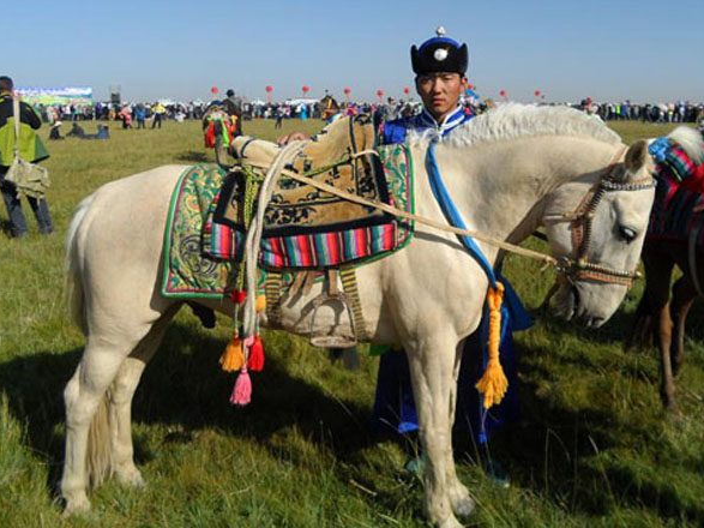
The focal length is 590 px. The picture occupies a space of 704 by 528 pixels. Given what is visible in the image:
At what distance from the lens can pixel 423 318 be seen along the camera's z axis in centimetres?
258

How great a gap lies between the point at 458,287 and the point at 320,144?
3.29ft

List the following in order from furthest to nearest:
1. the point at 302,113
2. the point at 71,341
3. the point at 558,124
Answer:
the point at 302,113, the point at 71,341, the point at 558,124

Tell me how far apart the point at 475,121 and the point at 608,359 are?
297 centimetres

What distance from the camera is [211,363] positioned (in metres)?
4.69

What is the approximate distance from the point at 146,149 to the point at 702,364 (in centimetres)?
2039

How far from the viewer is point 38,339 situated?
479cm

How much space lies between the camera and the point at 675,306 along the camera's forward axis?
446 centimetres

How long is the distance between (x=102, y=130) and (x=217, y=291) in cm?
2941

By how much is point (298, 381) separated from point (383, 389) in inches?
41.0

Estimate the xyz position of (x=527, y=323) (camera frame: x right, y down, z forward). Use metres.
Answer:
(0.96, 0.32, 3.20)

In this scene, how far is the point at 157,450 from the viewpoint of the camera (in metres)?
3.55

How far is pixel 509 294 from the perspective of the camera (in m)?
3.20

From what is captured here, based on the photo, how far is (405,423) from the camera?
3.54 m

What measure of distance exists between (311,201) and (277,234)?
0.21 metres

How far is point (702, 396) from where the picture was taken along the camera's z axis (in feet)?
13.8

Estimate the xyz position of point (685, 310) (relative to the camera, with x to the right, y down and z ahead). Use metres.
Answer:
(2.57, 0.36, 4.50)

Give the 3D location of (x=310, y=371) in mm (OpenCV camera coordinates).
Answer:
(-329, 843, 4599)

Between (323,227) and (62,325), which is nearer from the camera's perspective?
(323,227)

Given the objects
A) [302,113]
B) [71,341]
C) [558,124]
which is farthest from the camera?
[302,113]

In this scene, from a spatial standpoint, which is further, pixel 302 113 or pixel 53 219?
pixel 302 113

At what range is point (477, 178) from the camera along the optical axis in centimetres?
259

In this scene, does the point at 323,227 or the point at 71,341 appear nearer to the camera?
the point at 323,227
